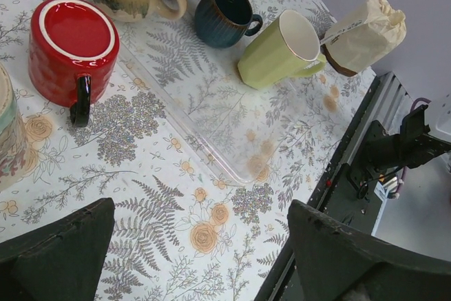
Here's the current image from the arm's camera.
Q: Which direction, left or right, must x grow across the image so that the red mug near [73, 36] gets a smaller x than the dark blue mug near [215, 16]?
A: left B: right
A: B
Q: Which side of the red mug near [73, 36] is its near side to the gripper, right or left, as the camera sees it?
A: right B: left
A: A
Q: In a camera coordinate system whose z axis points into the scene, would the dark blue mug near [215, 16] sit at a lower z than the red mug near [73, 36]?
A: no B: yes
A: A
